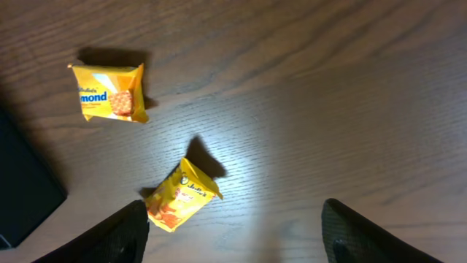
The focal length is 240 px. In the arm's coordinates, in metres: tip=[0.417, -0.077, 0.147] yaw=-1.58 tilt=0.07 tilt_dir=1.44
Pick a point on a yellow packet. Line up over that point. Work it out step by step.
Yellow packet: pixel (109, 85)
Spot straight below the gripper: (243, 101)
Offset right in the picture: about -0.123 m
Offset up in the picture: about 0.019 m
Picture right, in the arm's axes = (cos(yaw), sin(yaw)) = (cos(-1.58), sin(-1.58)) = (-0.009, -1.000)
Picture up, in the arm's axes = (-sin(yaw), cos(yaw)) = (1.000, -0.009)
Move = offset right * picture right + offset up * picture up = -0.123 * (-0.009, -1.000) + 0.019 * (1.000, -0.009) = (0.020, 0.123) m
Goal = tip + move = (0.417, -0.077) + (0.020, 0.123) = (0.437, 0.046) m
Length of the move = sqrt(0.020^2 + 0.123^2) = 0.125 m
Lined up before the move (within 0.02 m)? 0.125 >= 0.02, so no
